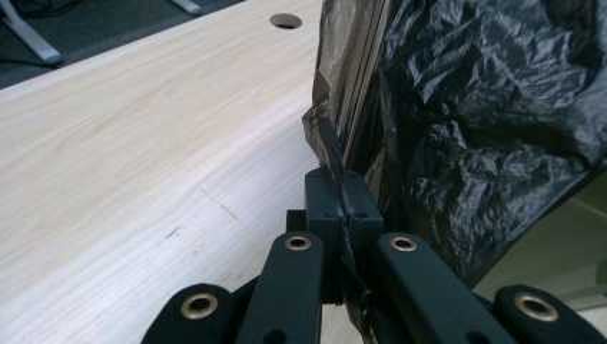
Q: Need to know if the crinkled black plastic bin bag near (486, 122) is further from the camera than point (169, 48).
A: No.
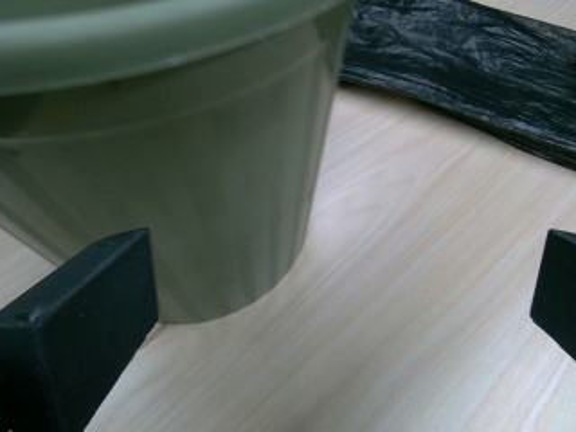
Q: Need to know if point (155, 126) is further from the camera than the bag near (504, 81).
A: No.
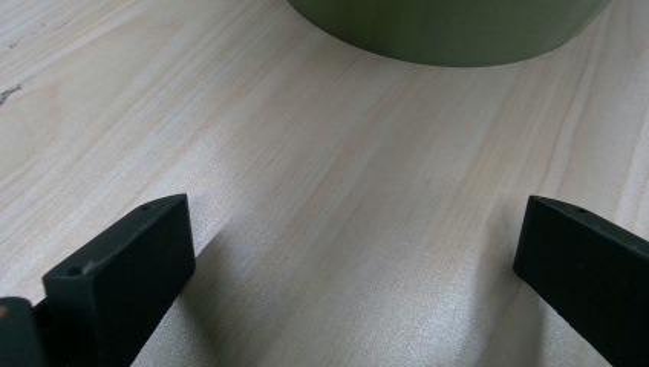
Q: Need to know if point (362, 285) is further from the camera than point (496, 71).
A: No.
